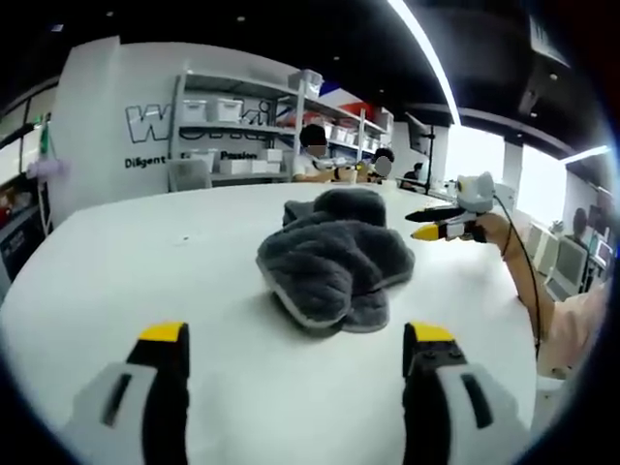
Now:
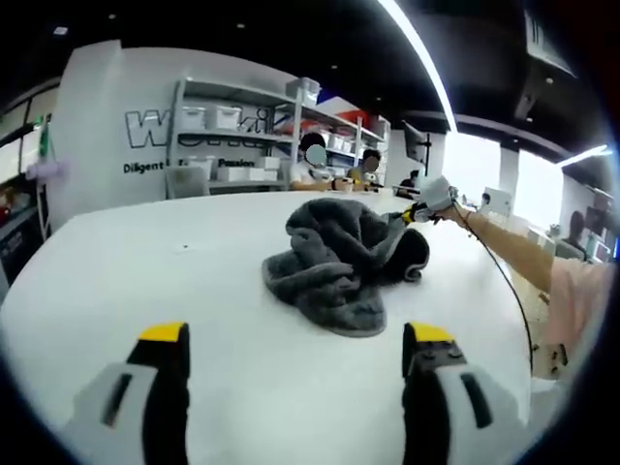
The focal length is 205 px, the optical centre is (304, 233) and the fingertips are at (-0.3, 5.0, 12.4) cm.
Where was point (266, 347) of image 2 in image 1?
[264, 343]
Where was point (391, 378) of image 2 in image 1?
[392, 376]
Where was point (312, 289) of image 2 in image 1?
[311, 282]
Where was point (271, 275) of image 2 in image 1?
[269, 268]
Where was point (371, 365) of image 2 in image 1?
[371, 363]
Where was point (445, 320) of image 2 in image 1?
[446, 317]
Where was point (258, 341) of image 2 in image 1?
[255, 337]
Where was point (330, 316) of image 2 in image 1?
[330, 310]
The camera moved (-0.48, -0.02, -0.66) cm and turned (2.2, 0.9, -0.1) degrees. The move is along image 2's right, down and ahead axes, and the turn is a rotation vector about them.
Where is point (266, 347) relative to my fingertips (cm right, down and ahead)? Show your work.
In image 1: (264, 343)
Lens distortion: too large to triangulate
Depth ~ 17.8 cm
Right of the camera ~ -3.7 cm
Down from the camera ~ 11.3 cm
Offset = (right, down, depth) - fingertips = (-3.7, 11.3, 17.8) - (-0.3, 5.0, 12.4) = (-3.4, 6.3, 5.4) cm
If I closed now, would that point be between the fingertips? no
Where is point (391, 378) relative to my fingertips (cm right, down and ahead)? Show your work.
In image 1: (392, 376)
Lens distortion: too large to triangulate
Depth ~ 14.3 cm
Right of the camera ~ 8.2 cm
Down from the camera ~ 13.7 cm
Offset = (right, down, depth) - fingertips = (8.2, 13.7, 14.3) - (-0.3, 5.0, 12.4) = (8.5, 8.7, 1.9) cm
If I closed now, would that point be between the fingertips? no
